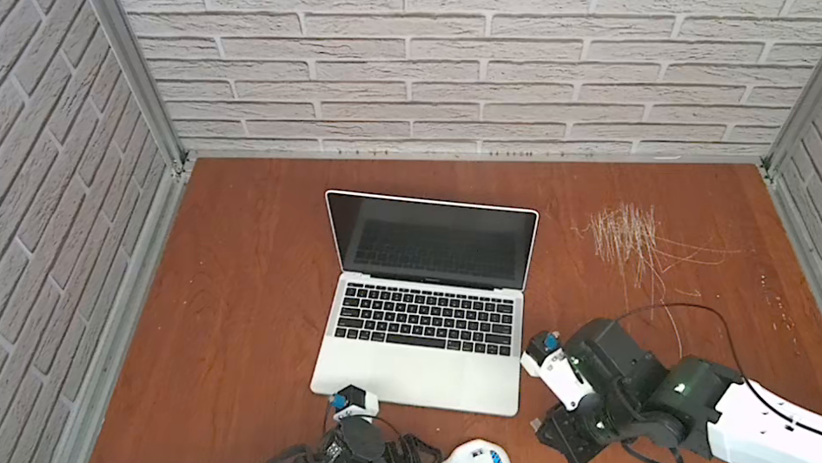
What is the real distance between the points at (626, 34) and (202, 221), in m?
0.816
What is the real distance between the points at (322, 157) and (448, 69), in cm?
32.6
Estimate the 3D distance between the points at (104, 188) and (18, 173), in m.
0.214
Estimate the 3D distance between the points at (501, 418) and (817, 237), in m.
0.690
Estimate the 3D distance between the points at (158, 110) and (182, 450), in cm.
61.5
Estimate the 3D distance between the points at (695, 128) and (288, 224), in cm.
79.6
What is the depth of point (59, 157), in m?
0.895
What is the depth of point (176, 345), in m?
0.981
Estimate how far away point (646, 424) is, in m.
0.591
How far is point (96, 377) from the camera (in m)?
0.994
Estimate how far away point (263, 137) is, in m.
1.236
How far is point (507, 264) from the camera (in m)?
1.067
